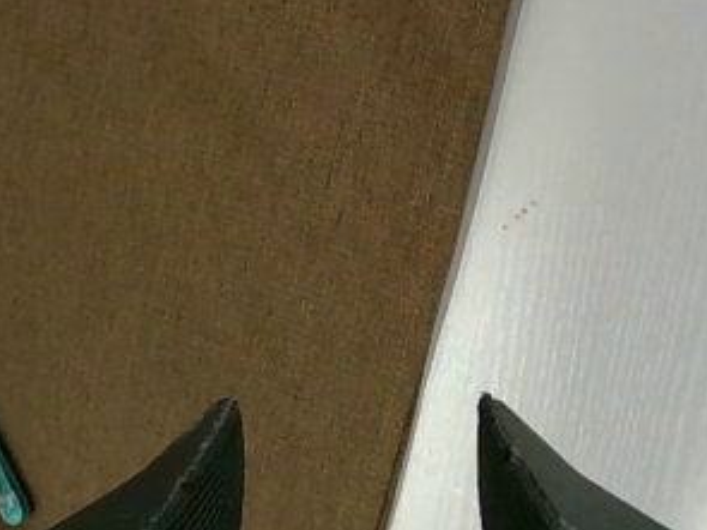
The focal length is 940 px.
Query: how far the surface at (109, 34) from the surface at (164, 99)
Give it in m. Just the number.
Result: 0.034
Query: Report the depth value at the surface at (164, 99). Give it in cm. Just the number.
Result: 35.0
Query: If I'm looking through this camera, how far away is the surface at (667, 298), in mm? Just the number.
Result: 293
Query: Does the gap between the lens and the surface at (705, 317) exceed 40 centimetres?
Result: no
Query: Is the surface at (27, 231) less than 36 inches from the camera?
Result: yes
